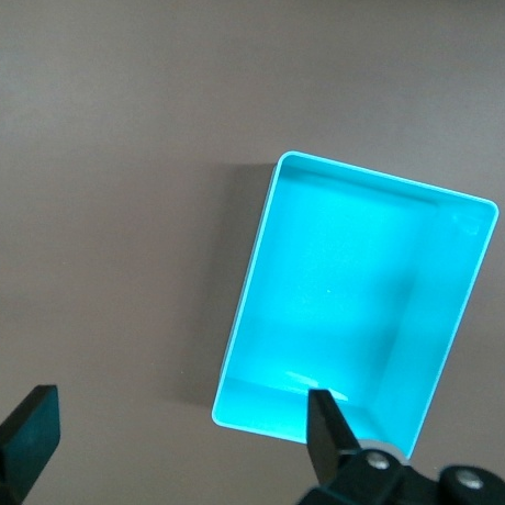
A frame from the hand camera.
[request] Does the turquoise bin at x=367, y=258 lie left or right of the jaws?
[1] right [2] left
[reply] 1
[request] i need the depth for the turquoise bin
[1] 56 cm [2] 107 cm
[reply] 1
